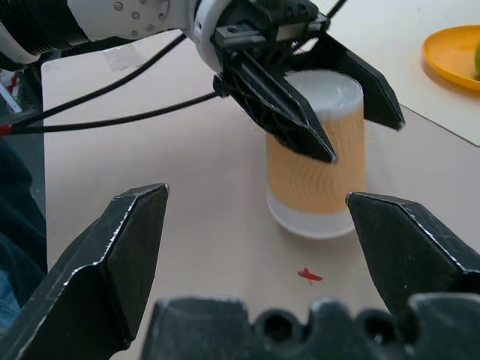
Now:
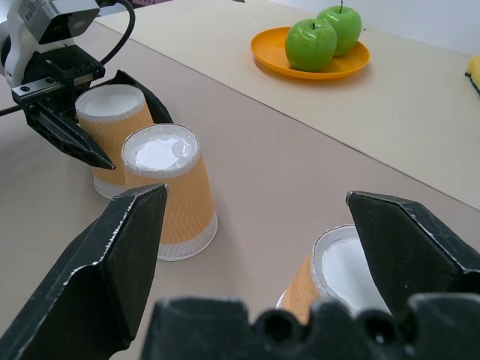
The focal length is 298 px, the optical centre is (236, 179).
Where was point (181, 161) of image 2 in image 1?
hidden
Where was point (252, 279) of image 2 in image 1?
out of view
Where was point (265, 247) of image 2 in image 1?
hidden
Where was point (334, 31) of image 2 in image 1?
out of view
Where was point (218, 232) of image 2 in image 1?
hidden
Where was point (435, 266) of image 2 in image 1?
on the gripper
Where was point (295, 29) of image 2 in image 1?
out of view
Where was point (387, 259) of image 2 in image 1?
on the gripper
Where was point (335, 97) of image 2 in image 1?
out of view
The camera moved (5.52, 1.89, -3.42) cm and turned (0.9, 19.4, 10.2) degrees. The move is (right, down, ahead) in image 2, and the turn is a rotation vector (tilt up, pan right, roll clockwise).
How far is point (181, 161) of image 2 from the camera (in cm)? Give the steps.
Match in image 1: hidden, so can't triangulate
Depth by eye ≈ 19.9 cm
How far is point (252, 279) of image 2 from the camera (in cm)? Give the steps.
Match in image 1: out of view, so can't triangulate
Depth by eye ≈ 23.0 cm
